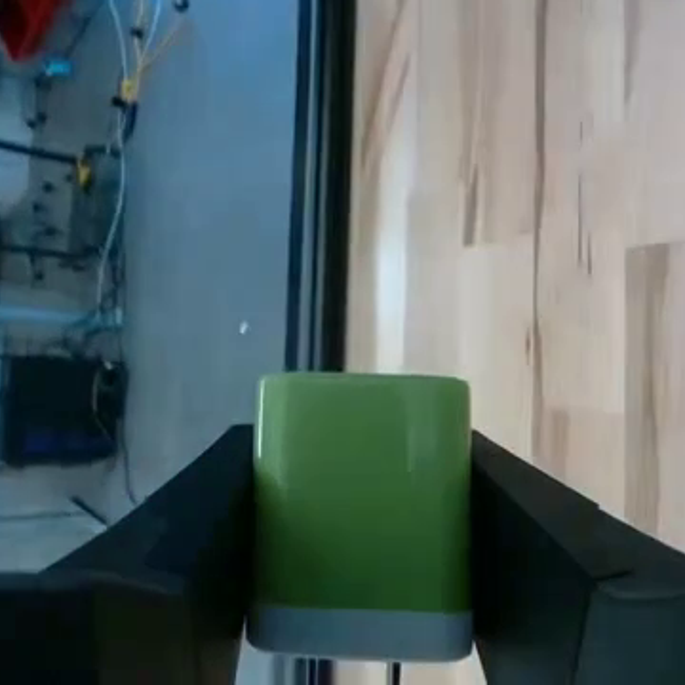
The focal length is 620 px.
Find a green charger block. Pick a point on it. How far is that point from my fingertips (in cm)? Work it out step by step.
Where the fingertips would meet: pixel (351, 456), depth ~ 11.0 cm
Green charger block: pixel (362, 436), depth ~ 8.7 cm
Ahead = object depth - fingertip depth = 8.7 - 11.0 = -2.3 cm
Right of the fingertips ~ 0.0 cm
Down from the fingertips ~ -0.7 cm
Straight-line distance = sqrt(ahead**2 + right**2 + down**2) = sqrt((-2.3)**2 + 0.0**2 + (-0.7)**2) = 2.4 cm
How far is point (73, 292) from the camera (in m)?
3.544
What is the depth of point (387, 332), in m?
0.389
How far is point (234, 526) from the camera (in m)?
0.075
